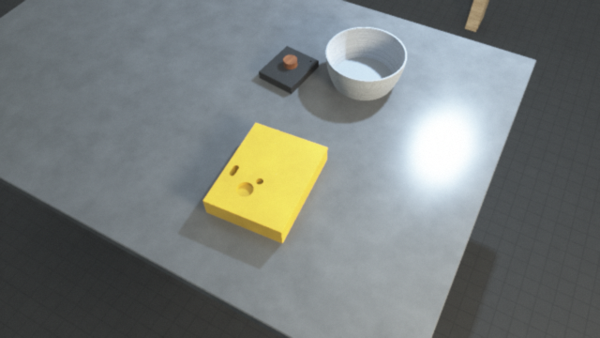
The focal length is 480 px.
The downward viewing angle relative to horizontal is 54°.
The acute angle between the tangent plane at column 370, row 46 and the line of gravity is 15°.
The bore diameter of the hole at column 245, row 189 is 33 millimeters.
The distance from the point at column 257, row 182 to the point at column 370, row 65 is 440 millimeters.
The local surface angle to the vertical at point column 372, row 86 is 7°.
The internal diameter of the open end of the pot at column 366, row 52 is 174 millimeters.
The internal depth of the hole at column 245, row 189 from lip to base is 9 millimeters.
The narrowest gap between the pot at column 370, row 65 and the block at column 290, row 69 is 29 millimeters.
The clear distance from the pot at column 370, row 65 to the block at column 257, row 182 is 170 millimeters.
